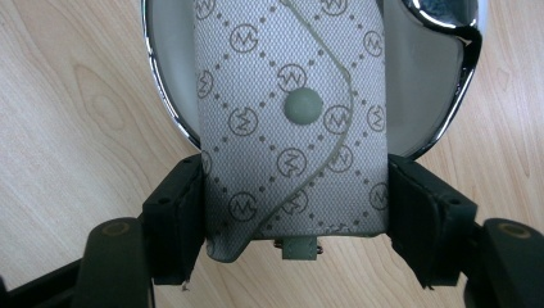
> Camera distance of the point at (340, 265)? Reply in plain English.
The range from the camera to the point at (340, 265) is 23.5 centimeters.
> Estimate how far from the lens the white dish at (163, 96) is. Reply in plain English. Answer 'null' if you can't see it.
The range from the camera to the white dish at (163, 96) is 11.6 centimeters.
> Tell me how far it is between the point at (366, 27) and the point at (255, 196). Reply in plain English.
The 3D distance between the point at (366, 27) and the point at (255, 196) comes to 5.8 centimeters.
